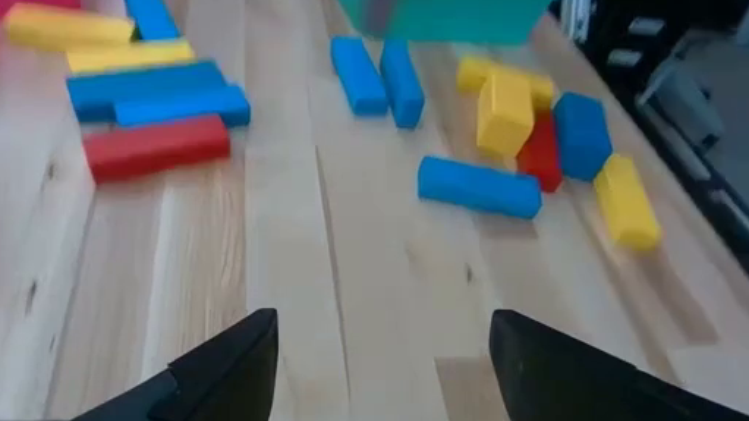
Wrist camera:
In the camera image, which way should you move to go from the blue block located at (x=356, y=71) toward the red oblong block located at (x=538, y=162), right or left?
right
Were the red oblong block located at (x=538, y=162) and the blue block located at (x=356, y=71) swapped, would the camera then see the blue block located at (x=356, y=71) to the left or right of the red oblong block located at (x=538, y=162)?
right
